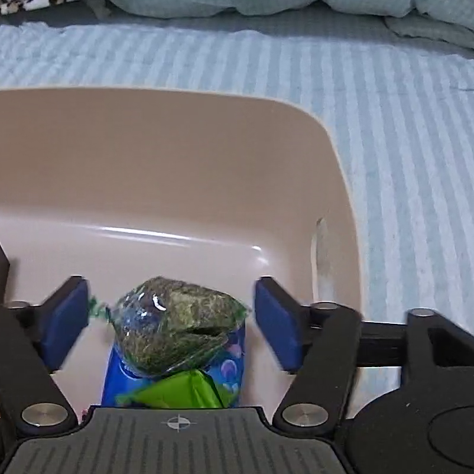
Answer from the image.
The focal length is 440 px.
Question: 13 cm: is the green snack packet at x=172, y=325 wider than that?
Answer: nope

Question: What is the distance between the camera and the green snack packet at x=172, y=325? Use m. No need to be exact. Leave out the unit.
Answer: 0.21

